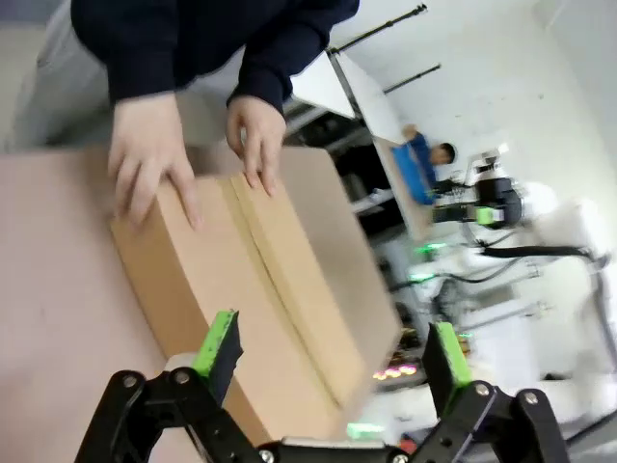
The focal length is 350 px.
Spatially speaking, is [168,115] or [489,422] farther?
[168,115]

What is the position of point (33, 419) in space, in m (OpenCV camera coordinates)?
(-0.257, 0.173, 0.231)

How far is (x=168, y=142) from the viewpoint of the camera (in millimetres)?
357

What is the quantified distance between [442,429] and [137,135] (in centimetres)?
37.7

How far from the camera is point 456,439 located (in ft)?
0.236

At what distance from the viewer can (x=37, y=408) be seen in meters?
0.241

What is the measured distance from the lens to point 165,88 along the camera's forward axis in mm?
359

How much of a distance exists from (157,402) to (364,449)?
5.9 cm

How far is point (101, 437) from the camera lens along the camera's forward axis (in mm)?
69

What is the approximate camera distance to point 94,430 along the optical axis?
0.070m

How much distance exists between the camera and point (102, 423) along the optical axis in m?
0.073

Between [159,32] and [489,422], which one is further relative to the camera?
[159,32]

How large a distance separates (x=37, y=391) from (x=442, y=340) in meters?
0.356

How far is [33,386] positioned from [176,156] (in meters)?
0.290

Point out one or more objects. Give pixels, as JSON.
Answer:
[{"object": "box", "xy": [261, 290]}]

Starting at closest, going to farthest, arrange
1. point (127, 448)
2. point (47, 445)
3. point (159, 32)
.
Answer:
point (127, 448)
point (47, 445)
point (159, 32)

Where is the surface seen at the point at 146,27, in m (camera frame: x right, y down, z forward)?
(-0.185, -0.253, 0.336)

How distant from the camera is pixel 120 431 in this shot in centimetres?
7.3
